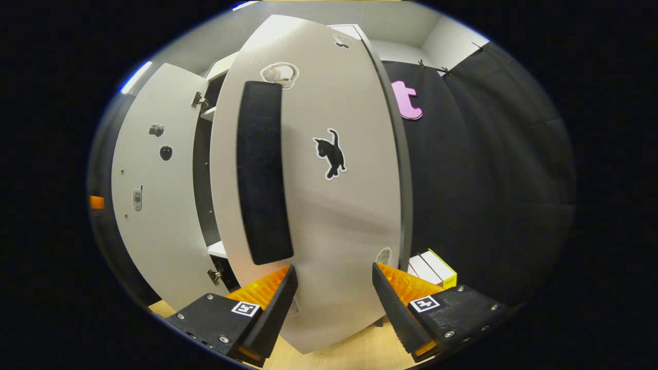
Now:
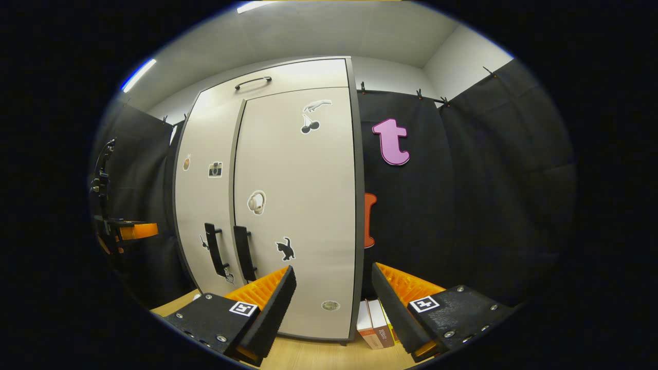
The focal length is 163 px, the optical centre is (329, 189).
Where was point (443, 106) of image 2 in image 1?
[445, 75]
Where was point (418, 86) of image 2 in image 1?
[419, 58]
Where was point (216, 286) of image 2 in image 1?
[204, 262]
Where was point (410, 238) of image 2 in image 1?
[439, 197]
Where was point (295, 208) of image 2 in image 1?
[331, 103]
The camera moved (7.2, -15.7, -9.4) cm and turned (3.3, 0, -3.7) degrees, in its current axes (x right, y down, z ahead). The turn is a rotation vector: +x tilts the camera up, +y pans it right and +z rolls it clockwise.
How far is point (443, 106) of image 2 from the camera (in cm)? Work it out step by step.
Match in image 1: (445, 75)
Lens distortion: too large to triangulate
Depth by eye ≈ 72.9 cm
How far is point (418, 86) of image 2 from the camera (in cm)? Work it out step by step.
Match in image 1: (419, 58)
Lens distortion: too large to triangulate
Depth by eye ≈ 111.0 cm
